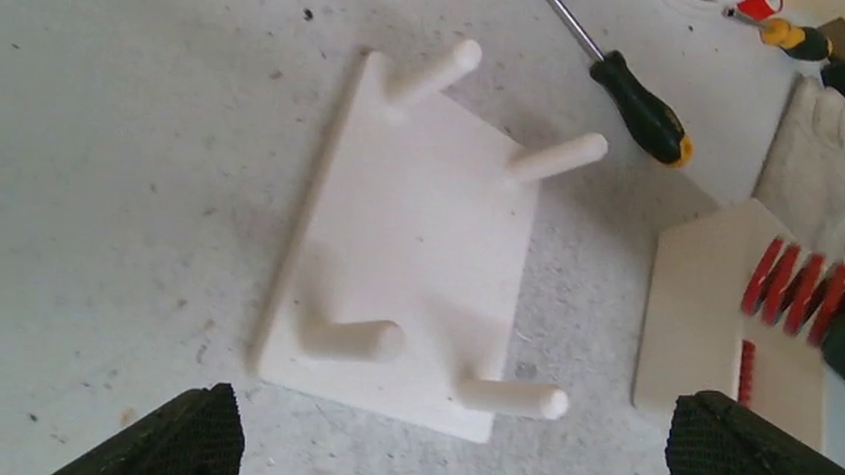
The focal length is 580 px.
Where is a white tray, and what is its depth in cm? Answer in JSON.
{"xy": [708, 322], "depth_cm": 33.8}
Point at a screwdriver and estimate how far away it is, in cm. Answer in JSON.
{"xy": [637, 109], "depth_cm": 39.7}
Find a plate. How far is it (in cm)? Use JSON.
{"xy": [413, 248], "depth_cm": 26.8}
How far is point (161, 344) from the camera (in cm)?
21.1
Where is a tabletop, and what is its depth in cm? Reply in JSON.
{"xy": [117, 68], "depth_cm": 21.9}
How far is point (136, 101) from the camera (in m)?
0.221
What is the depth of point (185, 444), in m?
0.076
